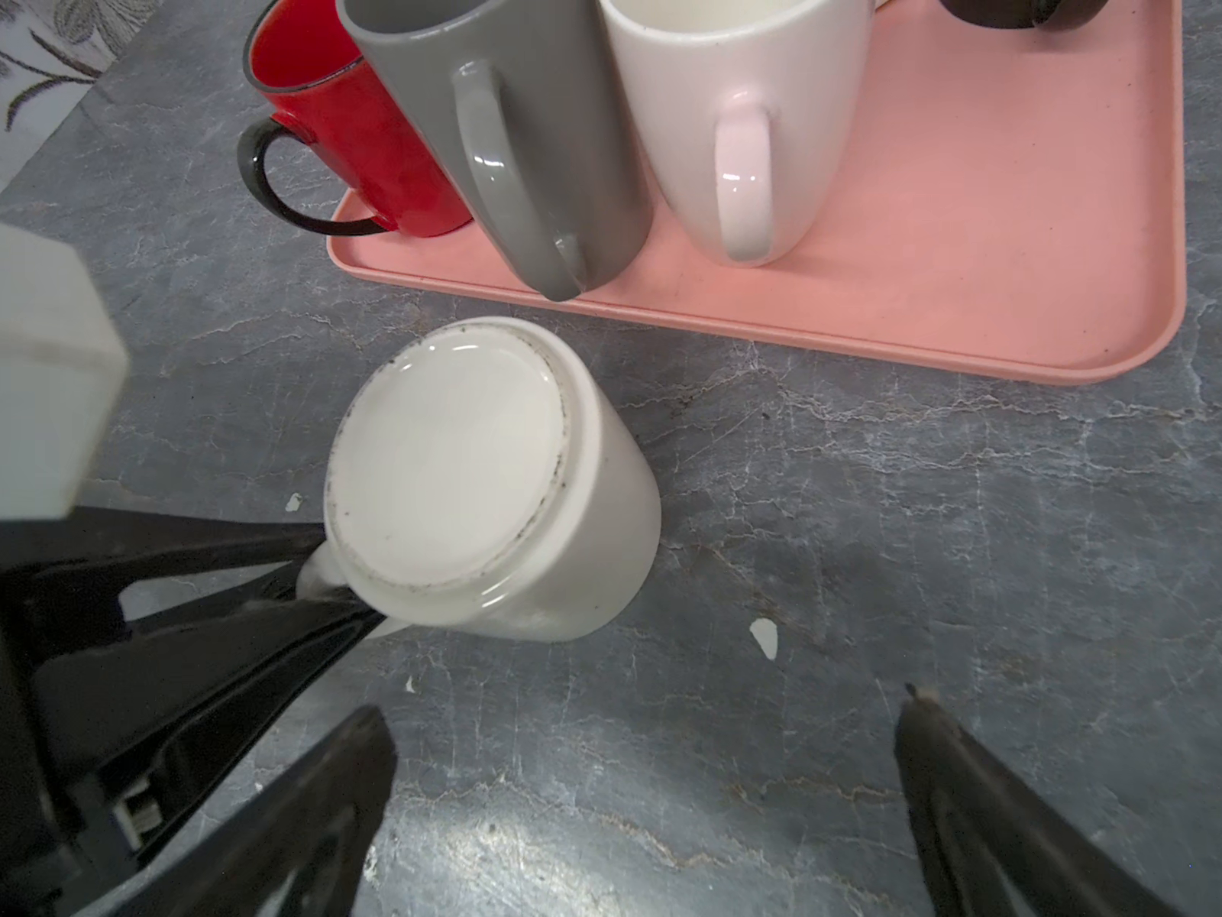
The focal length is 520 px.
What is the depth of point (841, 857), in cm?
15.1
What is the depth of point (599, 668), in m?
0.186
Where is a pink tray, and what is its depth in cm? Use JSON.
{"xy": [990, 253], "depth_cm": 20.3}
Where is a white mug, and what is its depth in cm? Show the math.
Position in the image: (492, 507)
Edges: (460, 630), (538, 327)
Apparent span = √((538 - 460)² + (630 - 327)²) = 313 px
Real span ≈ 7.7 cm
Depth = focal length · real span / apparent span = 520 · 7.7 / 313 = 12.8 cm
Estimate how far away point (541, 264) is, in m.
0.171
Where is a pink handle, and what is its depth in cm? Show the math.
Position in the image: (741, 135)
Edges: (715, 183), (770, 181)
Apparent span = √((770 - 715)² + (183 - 181)²) = 55 px
Real span ≈ 1.4 cm
Depth = focal length · real span / apparent span = 520 · 1.4 / 55 = 13.2 cm
